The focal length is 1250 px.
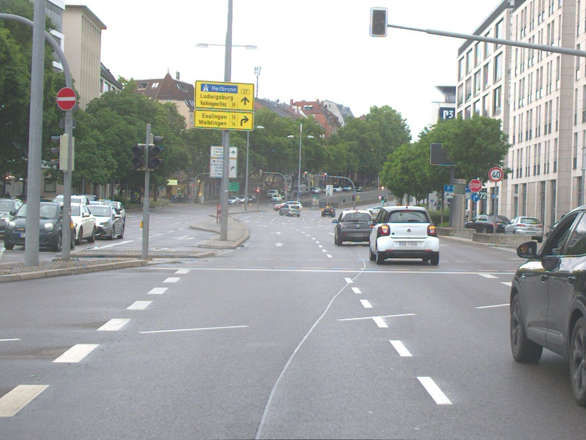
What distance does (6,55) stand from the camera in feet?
183

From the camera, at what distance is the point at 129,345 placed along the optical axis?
13.6 m

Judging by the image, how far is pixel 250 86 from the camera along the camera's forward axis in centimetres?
5345

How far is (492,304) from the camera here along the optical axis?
63.8 feet

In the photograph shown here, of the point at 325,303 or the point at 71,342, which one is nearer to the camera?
the point at 71,342

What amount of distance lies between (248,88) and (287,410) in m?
44.4

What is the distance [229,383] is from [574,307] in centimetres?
305

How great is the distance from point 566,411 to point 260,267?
19.1 metres

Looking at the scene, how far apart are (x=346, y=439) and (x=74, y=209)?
32877 mm

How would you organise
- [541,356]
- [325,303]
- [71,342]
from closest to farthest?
[541,356]
[71,342]
[325,303]

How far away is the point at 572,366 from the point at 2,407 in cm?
451

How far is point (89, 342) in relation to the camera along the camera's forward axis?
13819mm

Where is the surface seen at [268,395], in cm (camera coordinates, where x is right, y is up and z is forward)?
(-20, -142, 1025)

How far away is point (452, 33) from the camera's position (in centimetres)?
3197

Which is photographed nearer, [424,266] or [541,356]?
[541,356]

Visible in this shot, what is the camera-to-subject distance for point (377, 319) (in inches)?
668

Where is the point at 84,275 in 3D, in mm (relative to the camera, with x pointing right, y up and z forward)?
(-4199, -1108, 25254)

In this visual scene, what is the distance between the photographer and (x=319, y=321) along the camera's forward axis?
16564 millimetres

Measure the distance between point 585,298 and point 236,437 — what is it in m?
3.01

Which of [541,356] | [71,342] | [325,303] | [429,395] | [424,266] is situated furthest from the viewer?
[424,266]

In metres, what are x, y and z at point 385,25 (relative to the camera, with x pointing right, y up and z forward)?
(2.36, 4.89, 31.79)

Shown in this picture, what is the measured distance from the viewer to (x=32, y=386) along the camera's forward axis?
1060cm

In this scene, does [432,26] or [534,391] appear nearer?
[534,391]
